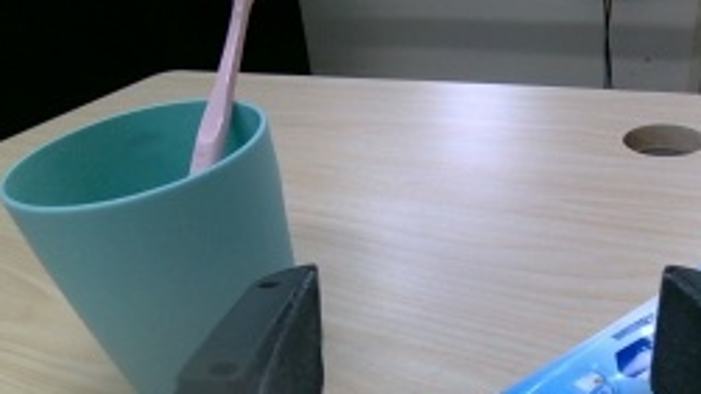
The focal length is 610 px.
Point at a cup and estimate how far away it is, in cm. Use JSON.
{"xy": [155, 238], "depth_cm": 17.6}
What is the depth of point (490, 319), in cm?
26.3
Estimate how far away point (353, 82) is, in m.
0.56
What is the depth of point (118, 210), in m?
0.17
